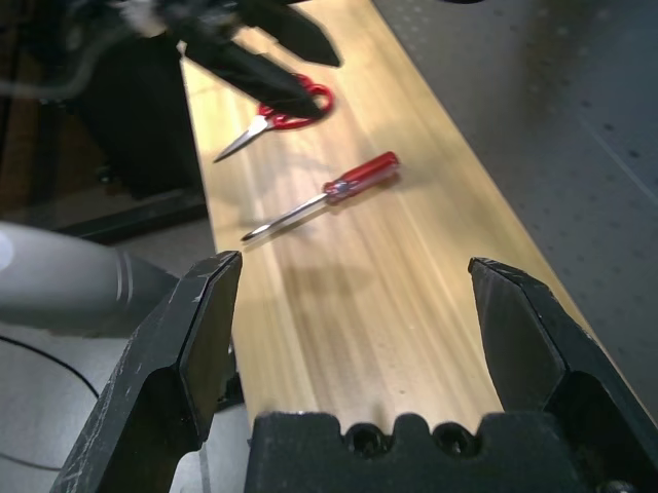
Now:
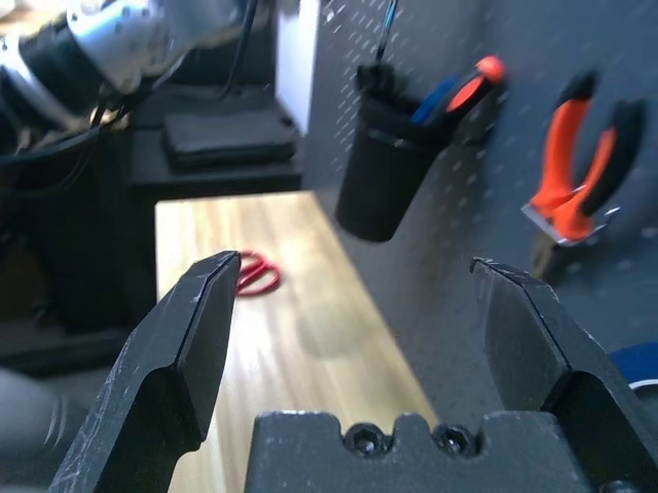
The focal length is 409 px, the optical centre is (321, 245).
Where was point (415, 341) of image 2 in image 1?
[512, 158]
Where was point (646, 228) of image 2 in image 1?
out of view
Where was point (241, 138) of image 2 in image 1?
out of view
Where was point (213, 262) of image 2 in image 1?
on the gripper
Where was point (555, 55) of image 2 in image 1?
out of view
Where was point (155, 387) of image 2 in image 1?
on the gripper
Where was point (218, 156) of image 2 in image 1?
out of view
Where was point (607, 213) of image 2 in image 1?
out of view
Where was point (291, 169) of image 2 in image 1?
out of view
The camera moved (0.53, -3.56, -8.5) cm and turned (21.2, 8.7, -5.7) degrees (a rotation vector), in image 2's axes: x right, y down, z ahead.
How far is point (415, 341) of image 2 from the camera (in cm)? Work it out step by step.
Match in image 1: (512, 158)
Lens distortion: small
With the camera's turn undone = (512, 158) rotated by (-21.2, -8.7, 5.7) degrees = (440, 327)
Shift in x = 440 - 415 = 25 px
Pixels from centre = 440 - 321 = 119 px
Depth = (focal length · move right - pixels from centre · move ahead) / shift = (409 · 0.53 - 119 · (-8.5)) / 25 = (216.77 - (-1011.5)) / 25 = 1228.27 / 25 = 49.1 cm
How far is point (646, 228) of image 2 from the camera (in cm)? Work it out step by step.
Match in image 1: out of view, so can't triangulate
Depth ≈ 22.8 cm
